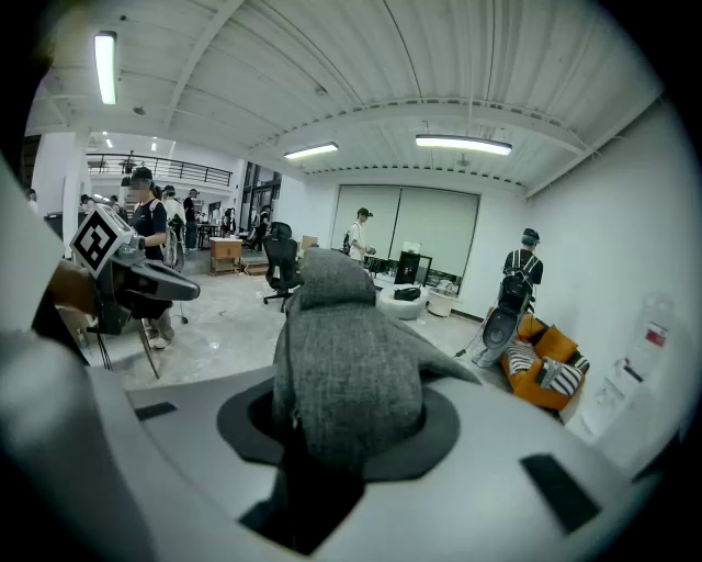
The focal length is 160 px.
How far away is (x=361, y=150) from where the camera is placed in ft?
8.42

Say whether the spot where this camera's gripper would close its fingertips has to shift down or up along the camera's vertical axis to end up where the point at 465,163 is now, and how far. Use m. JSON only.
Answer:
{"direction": "up", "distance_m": 1.616}

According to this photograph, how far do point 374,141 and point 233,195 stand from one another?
7076 mm

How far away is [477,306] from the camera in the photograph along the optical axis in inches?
106.80

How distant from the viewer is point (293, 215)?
15.062ft

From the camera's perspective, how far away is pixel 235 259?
3.18 meters

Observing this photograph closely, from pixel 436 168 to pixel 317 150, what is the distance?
2218 mm

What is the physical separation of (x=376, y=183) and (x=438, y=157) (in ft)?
4.68

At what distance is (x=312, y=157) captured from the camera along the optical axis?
9.961 feet

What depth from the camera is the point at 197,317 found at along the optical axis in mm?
1451

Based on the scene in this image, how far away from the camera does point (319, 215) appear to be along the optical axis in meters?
4.14

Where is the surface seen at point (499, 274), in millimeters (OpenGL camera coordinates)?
(2871, 114, -2459)

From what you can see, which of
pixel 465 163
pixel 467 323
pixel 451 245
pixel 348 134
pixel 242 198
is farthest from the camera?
pixel 242 198

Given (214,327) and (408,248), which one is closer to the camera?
(214,327)

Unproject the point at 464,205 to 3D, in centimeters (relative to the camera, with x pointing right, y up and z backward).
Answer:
(233.6, 148.3, -271.0)

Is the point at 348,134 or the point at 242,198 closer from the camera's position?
the point at 348,134

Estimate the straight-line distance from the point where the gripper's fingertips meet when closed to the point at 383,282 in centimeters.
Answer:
356.8

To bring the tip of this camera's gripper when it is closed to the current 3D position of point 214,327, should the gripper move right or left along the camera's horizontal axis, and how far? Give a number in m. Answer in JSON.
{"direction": "left", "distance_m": 1.319}

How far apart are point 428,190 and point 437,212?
0.50 meters

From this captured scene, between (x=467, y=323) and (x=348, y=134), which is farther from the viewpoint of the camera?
(x=467, y=323)

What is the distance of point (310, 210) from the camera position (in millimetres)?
4261

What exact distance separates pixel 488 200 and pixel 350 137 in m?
2.70

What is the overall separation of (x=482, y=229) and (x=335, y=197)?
3.31 m

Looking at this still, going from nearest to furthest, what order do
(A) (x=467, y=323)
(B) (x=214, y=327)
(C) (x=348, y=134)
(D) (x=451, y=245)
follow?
(B) (x=214, y=327)
(C) (x=348, y=134)
(A) (x=467, y=323)
(D) (x=451, y=245)

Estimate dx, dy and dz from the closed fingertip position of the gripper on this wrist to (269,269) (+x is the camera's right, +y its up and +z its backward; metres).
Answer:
(-0.946, 0.198, -1.859)

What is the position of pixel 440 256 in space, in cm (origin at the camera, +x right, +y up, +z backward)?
(191.8, 50.3, -309.3)

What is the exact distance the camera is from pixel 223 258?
9.216 feet
